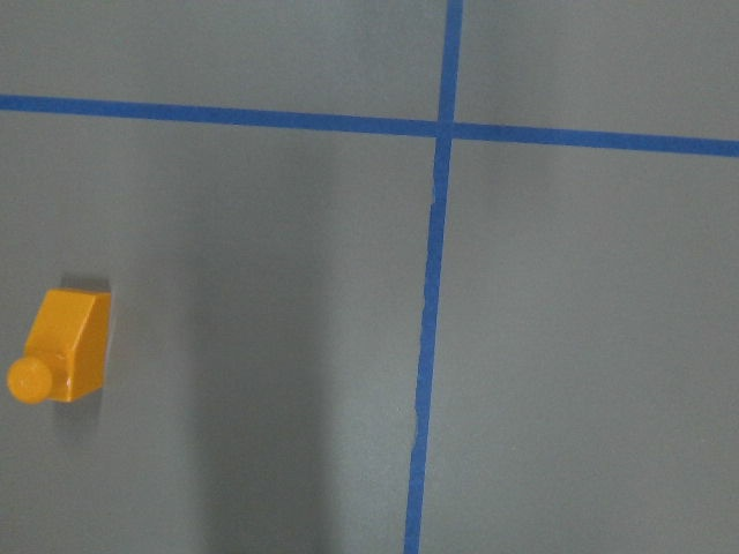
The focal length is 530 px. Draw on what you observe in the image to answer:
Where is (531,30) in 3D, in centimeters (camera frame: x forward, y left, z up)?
(33.0, -9.9, 15.1)

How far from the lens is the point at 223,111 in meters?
0.34

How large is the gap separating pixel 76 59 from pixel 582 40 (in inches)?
12.52

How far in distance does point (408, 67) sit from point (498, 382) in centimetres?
20.8

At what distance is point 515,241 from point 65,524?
354 millimetres

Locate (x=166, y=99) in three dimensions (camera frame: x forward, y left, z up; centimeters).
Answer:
(33.9, 13.0, 11.1)

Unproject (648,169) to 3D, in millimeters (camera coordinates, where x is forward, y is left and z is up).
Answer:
(334, -173, 66)

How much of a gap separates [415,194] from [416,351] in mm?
101

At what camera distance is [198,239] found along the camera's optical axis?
34.4 cm

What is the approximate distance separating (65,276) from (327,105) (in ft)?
0.67

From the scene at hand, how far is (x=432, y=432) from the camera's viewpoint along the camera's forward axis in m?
0.35

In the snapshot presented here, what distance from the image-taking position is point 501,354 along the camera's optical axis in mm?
344

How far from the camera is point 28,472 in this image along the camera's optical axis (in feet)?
1.17

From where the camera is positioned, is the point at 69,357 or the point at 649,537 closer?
the point at 69,357

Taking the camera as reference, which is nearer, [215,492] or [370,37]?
[370,37]

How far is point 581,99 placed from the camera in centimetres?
33.2

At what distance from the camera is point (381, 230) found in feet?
1.12

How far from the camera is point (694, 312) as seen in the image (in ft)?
1.11

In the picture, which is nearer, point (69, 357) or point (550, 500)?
point (69, 357)

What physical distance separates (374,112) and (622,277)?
189 millimetres

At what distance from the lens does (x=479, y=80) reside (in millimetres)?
333
